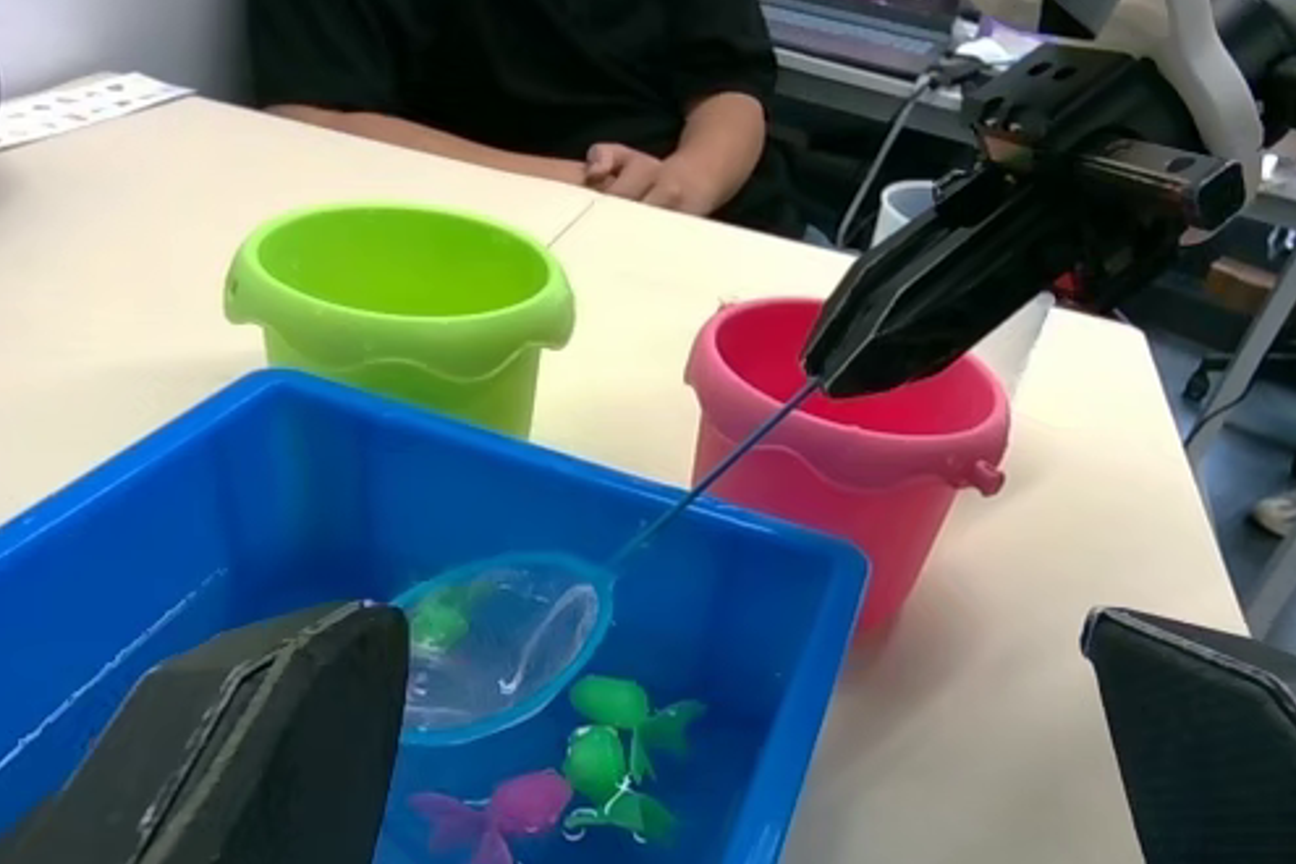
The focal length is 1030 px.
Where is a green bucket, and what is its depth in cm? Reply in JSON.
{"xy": [360, 318], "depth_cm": 30.8}
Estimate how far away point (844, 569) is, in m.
0.26
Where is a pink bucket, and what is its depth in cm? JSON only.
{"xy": [865, 469], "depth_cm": 28.4}
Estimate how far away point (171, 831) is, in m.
0.06
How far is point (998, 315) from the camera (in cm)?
25.9
